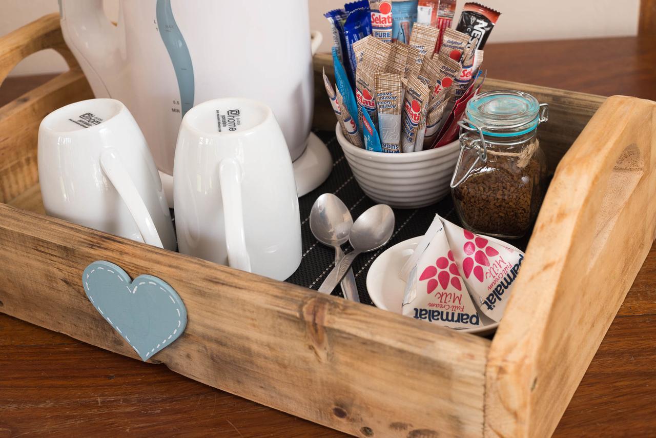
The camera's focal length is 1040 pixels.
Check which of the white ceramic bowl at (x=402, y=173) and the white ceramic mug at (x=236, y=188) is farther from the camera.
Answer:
Farther: the white ceramic bowl
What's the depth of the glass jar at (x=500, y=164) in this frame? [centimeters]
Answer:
About 68.3 cm.
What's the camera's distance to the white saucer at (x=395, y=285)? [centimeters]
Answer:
That's 66.6 cm.
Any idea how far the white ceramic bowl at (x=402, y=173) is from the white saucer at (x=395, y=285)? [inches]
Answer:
I'd say 3.7 in.
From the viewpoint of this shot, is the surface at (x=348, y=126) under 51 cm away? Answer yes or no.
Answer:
No
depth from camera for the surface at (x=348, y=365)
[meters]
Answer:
It's roughly 0.571 m from the lens.
